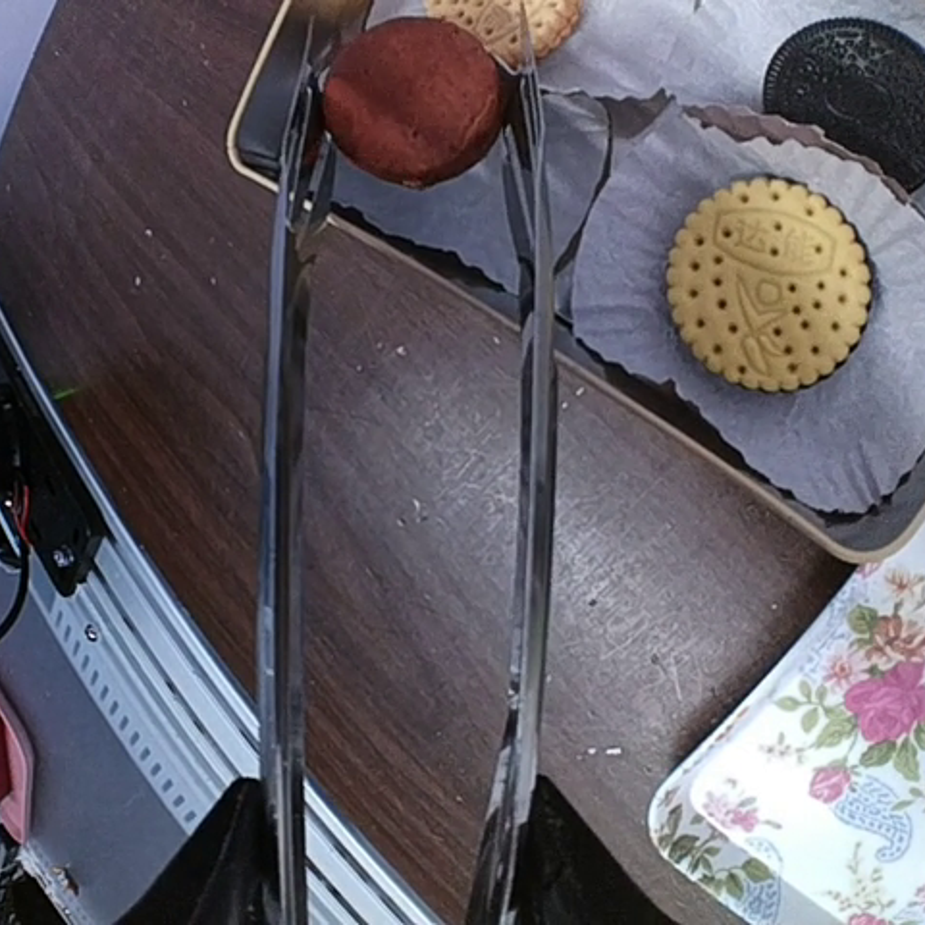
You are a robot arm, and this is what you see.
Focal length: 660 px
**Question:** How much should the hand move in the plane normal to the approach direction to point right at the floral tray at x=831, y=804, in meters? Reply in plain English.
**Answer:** To line the gripper up with the floral tray at x=831, y=804 in its own frame, it should move 0.127 m to the right and 0.060 m down.

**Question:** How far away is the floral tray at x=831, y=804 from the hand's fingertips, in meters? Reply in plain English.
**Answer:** From the end effector fingertips to the floral tray at x=831, y=804 it is 0.143 m.

